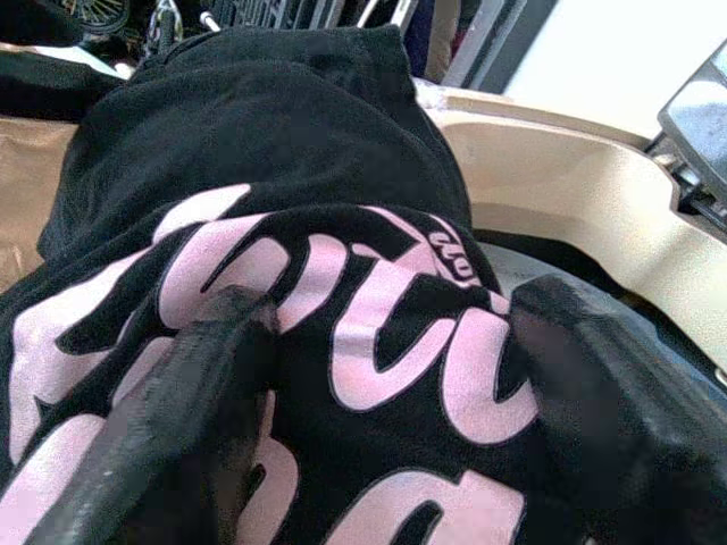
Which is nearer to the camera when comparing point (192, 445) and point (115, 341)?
point (192, 445)

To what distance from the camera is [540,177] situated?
323 millimetres

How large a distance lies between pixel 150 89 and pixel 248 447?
0.151 metres

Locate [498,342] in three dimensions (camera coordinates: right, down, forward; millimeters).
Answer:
(29, 16, 98)

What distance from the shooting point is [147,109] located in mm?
172

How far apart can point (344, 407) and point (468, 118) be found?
234 millimetres

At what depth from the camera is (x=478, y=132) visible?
283 millimetres

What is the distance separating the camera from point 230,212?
10.8 cm

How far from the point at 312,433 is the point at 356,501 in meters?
0.014

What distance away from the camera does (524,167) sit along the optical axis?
1.029 ft

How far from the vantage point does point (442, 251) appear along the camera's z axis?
0.128 meters

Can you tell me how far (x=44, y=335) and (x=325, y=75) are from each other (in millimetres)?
141

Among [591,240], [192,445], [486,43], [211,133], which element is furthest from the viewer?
[486,43]

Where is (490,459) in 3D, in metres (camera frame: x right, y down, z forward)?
(0.023, 0.035, 0.083)

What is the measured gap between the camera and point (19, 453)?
83mm

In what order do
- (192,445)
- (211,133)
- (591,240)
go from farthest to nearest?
(591,240)
(211,133)
(192,445)

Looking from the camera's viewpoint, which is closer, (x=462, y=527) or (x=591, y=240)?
(x=462, y=527)

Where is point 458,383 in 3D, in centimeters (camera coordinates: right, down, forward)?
(1.8, 2.3, 8.9)

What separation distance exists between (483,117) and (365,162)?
17.6 centimetres

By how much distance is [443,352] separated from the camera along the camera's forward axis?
9.5cm

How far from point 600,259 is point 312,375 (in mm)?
331

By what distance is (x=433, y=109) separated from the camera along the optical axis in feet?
0.907
